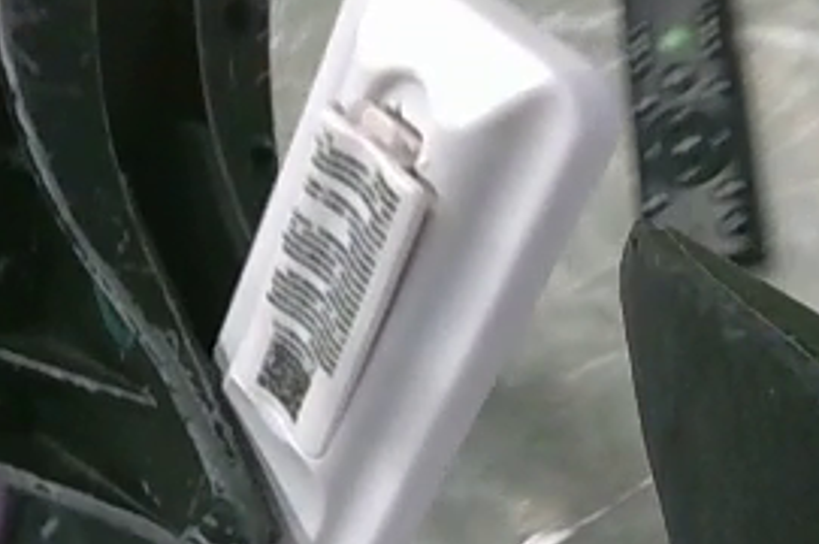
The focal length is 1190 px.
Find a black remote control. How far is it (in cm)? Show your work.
Position in the image: (681, 31)
Opposite edges: (627, 77), (738, 64)
Size in the image = √((738 - 627)² + (77 - 64)²) = 112 px
Actual size ≈ 3.7 cm
Depth = focal length × actual size / size in the image = 1190 × 3.7 / 112 = 39.3 cm
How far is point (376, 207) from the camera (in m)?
0.174
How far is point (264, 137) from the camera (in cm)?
25.6
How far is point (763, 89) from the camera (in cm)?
40.1
